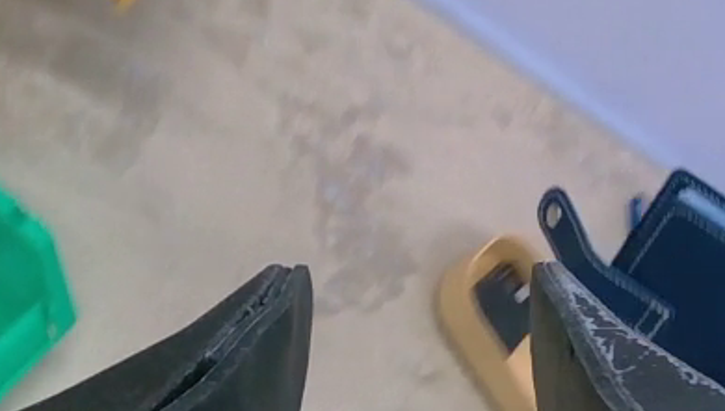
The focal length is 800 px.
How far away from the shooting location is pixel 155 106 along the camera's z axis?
1.766 feet

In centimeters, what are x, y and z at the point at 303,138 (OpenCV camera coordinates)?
(-4.2, -5.1, 60.3)

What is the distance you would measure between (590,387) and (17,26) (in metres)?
0.49

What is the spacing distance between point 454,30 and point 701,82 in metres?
0.29

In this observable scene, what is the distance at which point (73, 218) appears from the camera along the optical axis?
1.575 feet

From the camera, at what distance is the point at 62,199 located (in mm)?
480

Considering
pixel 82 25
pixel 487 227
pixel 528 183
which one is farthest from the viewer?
pixel 528 183

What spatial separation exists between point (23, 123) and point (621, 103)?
626 millimetres

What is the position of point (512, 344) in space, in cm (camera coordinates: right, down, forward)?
(12.1, 11.1, 64.0)

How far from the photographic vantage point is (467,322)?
1.942ft

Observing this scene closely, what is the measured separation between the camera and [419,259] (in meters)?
0.63

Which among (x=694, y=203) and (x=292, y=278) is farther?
(x=694, y=203)

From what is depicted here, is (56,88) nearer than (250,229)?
Yes

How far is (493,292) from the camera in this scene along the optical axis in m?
0.63

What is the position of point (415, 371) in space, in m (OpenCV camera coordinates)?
(0.040, 0.119, 0.587)

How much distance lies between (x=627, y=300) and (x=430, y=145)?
0.39m

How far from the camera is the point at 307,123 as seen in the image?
2.005ft

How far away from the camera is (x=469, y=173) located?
702 mm

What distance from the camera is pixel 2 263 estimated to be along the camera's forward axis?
40.2 cm

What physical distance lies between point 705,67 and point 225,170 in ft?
1.76

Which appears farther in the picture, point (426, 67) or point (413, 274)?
point (426, 67)

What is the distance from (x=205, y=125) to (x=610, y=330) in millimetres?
476

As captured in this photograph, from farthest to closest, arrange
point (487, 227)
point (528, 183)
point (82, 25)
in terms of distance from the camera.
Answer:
point (528, 183) > point (487, 227) > point (82, 25)
